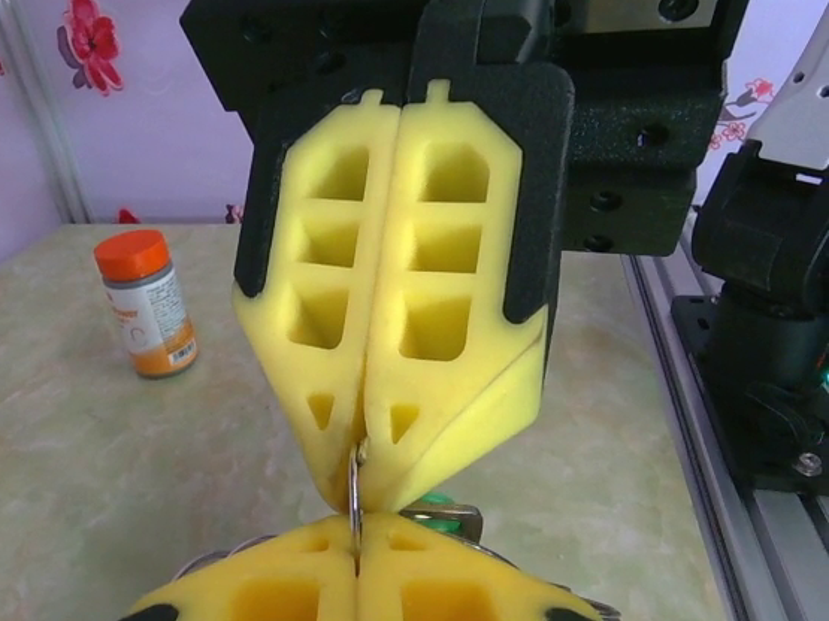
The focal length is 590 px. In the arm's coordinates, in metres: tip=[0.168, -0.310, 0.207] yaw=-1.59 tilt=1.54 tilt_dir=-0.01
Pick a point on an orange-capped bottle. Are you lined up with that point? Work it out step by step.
Orange-capped bottle: pixel (147, 302)
Going straight down, the gripper lands at: (357, 508)
Gap right in the picture ≈ -0.175 m
Gap up in the picture ≈ 0.312 m
Picture right, in the arm's axes = (cos(yaw), sin(yaw)) = (cos(-1.59), sin(-1.59)) = (-0.019, -1.000)
Picture up, in the arm's axes = (-sin(yaw), cos(yaw)) = (1.000, -0.019)
Move = gap right × picture right + gap up × picture up = -0.175 × (-0.019, -1.000) + 0.312 × (1.000, -0.019) = (0.315, 0.169) m
Goal = tip + move = (0.168, -0.310) + (0.315, 0.169) = (0.483, -0.141) m
Distance to move = √(0.315² + 0.169²) = 0.357 m
Lined up (within 0.02 m)? 0.357 ≥ 0.02, so no
